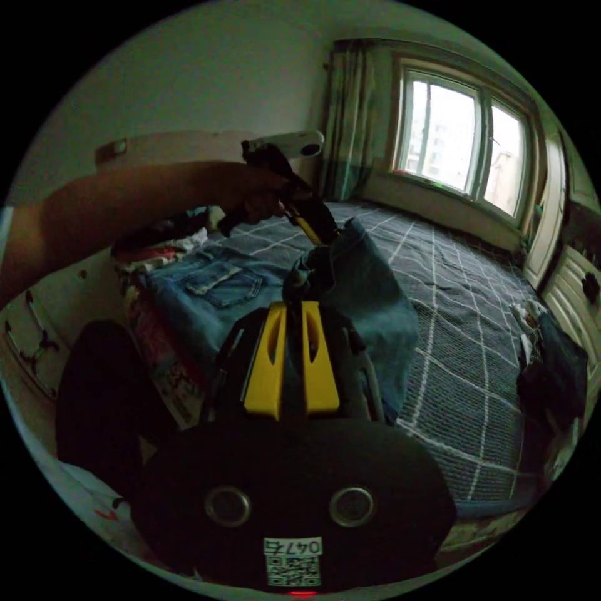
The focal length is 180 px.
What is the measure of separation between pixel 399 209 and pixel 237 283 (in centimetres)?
233.7

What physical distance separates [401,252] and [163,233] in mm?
1200

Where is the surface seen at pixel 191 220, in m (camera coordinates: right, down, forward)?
(-0.497, -0.384, 0.643)

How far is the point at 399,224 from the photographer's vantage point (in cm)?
142.1

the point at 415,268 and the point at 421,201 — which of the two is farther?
the point at 421,201

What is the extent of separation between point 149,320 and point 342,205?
2004 millimetres

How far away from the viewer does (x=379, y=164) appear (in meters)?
1.766

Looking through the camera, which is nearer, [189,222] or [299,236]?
[189,222]

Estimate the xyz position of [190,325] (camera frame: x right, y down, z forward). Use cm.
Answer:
(-25.4, 4.3, 34.9)

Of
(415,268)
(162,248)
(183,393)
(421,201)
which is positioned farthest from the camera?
(421,201)

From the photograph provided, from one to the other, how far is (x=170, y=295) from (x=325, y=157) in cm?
245.6

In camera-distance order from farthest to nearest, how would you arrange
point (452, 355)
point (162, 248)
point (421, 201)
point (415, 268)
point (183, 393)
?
point (421, 201) > point (415, 268) > point (162, 248) > point (452, 355) > point (183, 393)

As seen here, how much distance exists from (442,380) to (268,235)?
37.84 inches

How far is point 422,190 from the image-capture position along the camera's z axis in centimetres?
163.4

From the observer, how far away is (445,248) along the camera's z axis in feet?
3.718

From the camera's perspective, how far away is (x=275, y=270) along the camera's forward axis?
0.569 meters

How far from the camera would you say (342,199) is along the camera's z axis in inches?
78.19

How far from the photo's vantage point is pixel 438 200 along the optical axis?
5.150 ft

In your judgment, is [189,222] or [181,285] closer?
[181,285]

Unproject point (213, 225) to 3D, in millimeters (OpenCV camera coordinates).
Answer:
(-512, -465, 877)

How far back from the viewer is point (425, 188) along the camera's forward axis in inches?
63.10

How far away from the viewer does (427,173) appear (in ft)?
5.584

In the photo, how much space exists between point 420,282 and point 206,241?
1.048 metres
